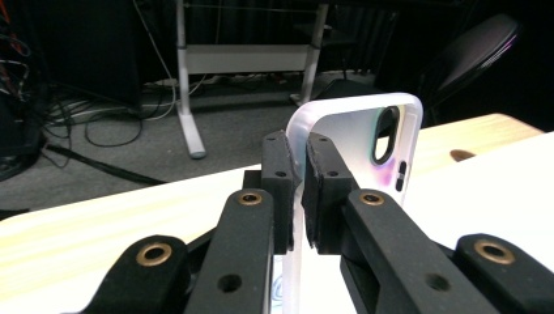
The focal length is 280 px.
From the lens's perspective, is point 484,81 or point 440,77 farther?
point 484,81

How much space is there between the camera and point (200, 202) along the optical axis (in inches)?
10.92

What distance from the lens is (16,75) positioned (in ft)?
4.09

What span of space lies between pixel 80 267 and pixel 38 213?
7.6cm

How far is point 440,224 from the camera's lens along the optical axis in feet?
0.89

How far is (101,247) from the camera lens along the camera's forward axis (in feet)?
0.74

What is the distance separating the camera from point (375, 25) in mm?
2226

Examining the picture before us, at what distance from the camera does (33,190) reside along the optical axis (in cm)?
106.0

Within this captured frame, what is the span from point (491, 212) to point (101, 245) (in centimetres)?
37.2

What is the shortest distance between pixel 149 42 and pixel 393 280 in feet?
5.82

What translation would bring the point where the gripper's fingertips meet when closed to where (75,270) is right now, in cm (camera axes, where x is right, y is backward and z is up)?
(-15.9, -9.6, -8.2)

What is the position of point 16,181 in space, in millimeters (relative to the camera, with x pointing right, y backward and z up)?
(-1001, -1081, -93)

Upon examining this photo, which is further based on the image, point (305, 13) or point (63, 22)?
point (305, 13)

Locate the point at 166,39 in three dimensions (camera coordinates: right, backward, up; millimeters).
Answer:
(-620, -1589, 659)

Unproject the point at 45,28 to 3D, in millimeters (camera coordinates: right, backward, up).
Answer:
(-1016, -1234, 565)

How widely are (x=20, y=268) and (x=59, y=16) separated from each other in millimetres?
1421

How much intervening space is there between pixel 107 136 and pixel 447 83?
1.41 meters

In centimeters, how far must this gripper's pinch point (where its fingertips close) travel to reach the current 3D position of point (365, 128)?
6.7

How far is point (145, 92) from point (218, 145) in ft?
2.25

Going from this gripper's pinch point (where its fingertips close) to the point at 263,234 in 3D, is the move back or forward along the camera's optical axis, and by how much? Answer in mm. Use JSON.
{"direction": "back", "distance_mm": 49}

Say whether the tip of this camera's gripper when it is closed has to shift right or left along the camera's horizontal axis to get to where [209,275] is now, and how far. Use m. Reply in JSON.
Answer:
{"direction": "left", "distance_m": 0.022}

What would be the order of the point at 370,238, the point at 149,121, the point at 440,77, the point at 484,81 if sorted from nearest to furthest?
the point at 370,238 → the point at 440,77 → the point at 484,81 → the point at 149,121

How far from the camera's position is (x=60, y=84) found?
1.36m

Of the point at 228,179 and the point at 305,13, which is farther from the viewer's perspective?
the point at 305,13

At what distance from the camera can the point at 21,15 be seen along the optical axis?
1.19 m

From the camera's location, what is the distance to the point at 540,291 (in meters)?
0.05

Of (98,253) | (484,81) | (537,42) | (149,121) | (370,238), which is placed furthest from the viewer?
(149,121)
